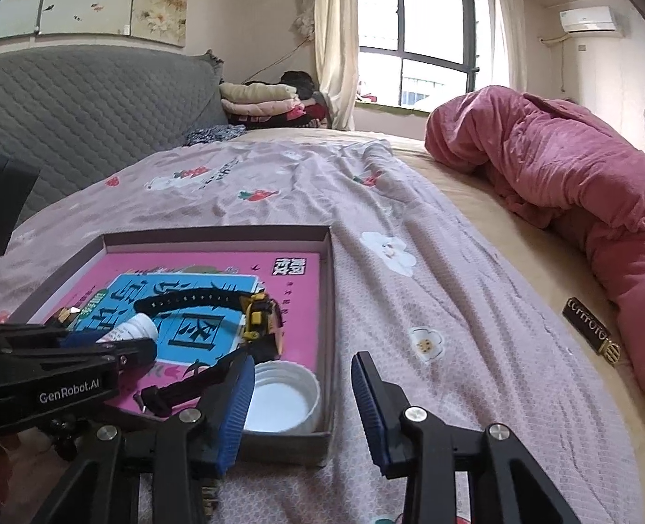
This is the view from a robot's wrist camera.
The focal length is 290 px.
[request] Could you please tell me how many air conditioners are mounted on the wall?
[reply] There is one air conditioner on the wall.
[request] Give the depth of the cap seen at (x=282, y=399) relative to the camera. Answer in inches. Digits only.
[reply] 5.6
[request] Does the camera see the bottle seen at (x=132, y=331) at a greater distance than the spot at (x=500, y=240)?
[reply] no
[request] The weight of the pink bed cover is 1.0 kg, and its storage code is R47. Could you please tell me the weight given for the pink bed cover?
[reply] The weight given for the pink bed cover is 1.0 kg.
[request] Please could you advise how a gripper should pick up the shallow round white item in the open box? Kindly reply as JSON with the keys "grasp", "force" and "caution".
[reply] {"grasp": "pinch the rim from above", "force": "gentle", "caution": "avoid snagging the black strap beside it"}
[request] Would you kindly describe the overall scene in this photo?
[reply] The photo shows a bedroom seen from just above a bed, with dark gripper jaws at the lower edge. An open box holding several small items rests on patterned bedding, with a bunched-up cover to the right. Behind them are a padded headboard, a stack of folded fabrics and a bright window.
